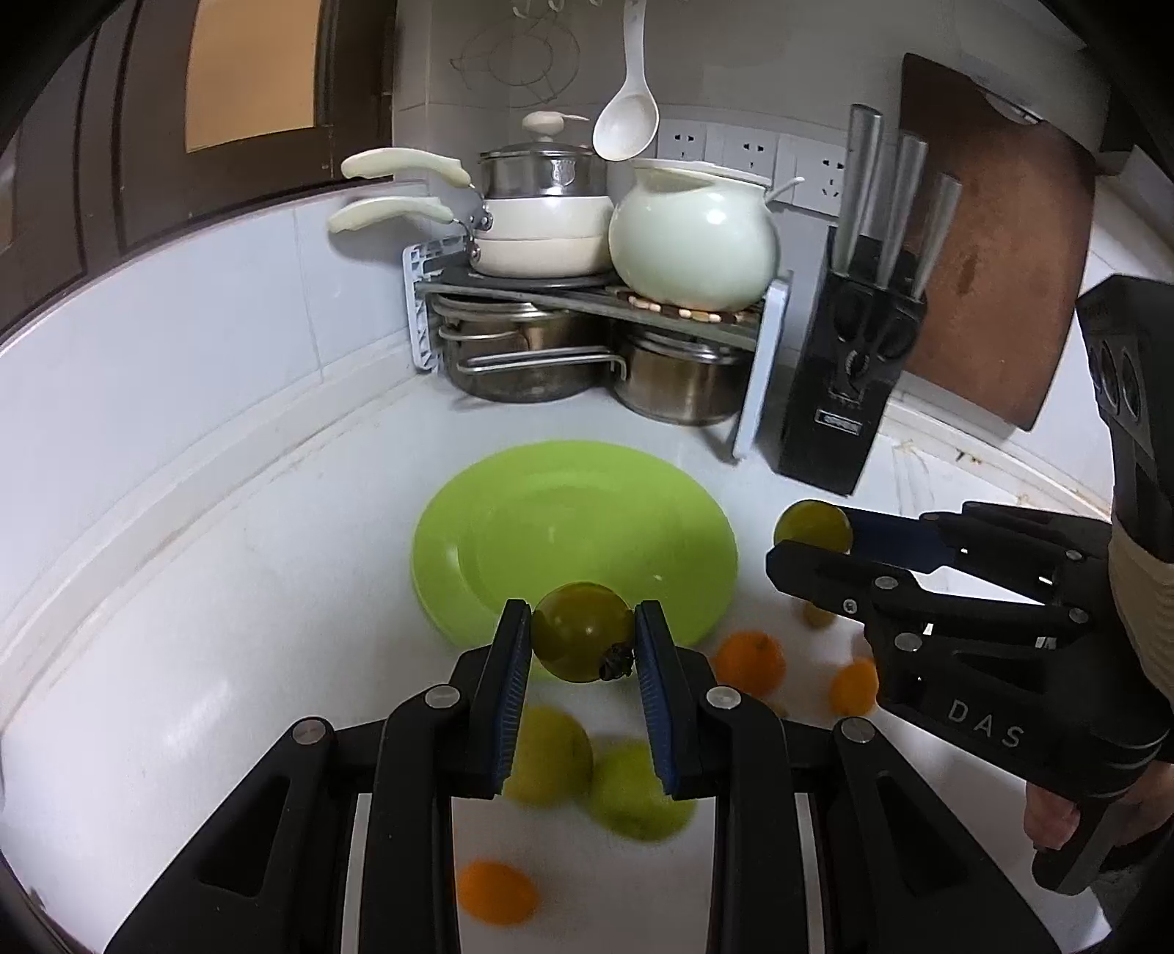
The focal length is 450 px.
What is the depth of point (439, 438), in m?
0.427
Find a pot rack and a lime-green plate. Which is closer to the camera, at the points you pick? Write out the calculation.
Pot rack: pixel (588, 301), depth ≈ 37.3 cm
Lime-green plate: pixel (507, 528), depth ≈ 32.6 cm
Depths: 32.6 < 37.3
Closer: lime-green plate
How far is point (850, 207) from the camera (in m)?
0.222
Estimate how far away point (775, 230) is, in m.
0.308
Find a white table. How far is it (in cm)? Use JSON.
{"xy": [219, 660], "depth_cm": 21.9}
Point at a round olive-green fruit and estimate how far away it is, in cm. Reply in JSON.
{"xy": [578, 635], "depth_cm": 10.8}
